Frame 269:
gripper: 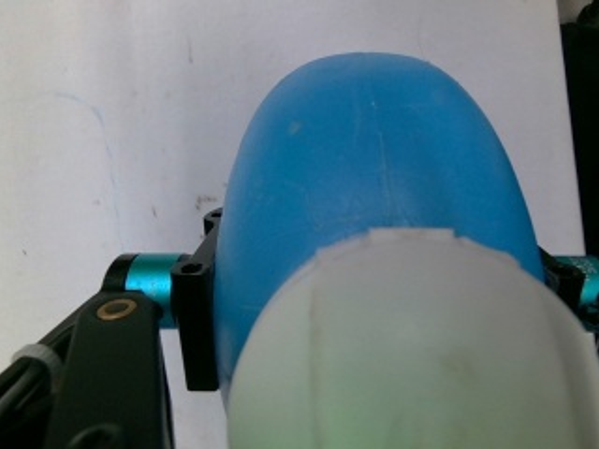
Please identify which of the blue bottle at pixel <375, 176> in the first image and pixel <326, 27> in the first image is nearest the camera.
The blue bottle at pixel <375, 176> in the first image.
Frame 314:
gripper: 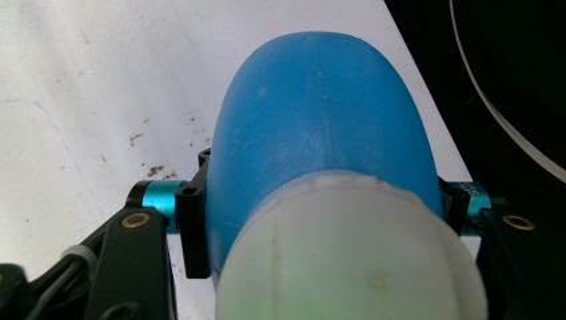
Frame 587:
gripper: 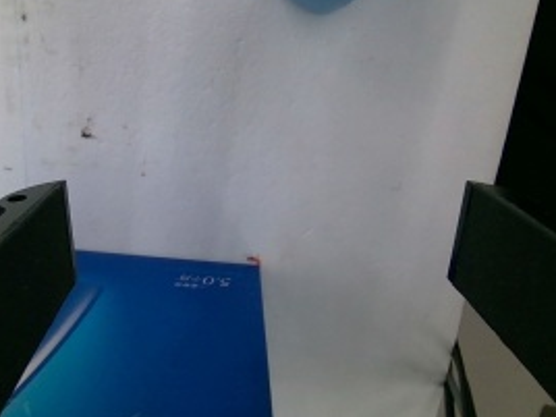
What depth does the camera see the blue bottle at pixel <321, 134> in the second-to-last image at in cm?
8.3 cm.
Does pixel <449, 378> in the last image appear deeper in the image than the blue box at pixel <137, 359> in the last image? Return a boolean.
True
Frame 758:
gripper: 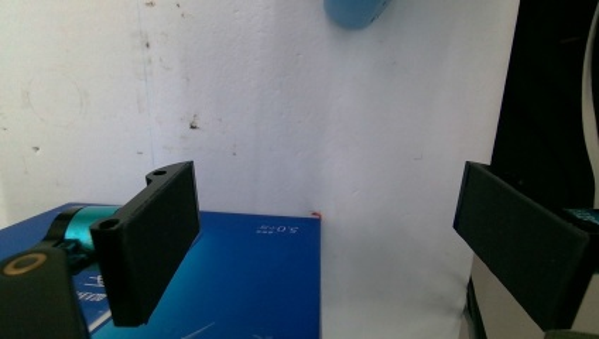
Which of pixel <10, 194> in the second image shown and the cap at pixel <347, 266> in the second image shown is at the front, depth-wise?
The cap at pixel <347, 266> in the second image shown.
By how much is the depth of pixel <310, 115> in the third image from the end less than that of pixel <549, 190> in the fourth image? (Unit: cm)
26.2 cm.
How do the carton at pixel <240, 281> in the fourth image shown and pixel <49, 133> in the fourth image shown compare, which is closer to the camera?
The carton at pixel <240, 281> in the fourth image shown.
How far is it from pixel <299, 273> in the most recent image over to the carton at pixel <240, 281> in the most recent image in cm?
3.8 cm.
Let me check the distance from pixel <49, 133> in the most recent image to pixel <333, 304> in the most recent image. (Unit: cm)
31.3 cm.
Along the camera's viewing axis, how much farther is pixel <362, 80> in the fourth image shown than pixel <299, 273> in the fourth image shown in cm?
5.5 cm.
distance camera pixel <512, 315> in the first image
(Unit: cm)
6.2 cm.
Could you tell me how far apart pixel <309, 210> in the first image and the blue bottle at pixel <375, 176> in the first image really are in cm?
1.5 cm.
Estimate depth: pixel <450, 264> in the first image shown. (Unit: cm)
6.8 cm.
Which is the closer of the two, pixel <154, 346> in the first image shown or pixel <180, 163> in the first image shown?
Pixel <154, 346> in the first image shown.
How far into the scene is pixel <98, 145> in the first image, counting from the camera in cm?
27.6 cm.
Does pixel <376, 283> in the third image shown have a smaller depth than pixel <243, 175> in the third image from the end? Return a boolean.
False
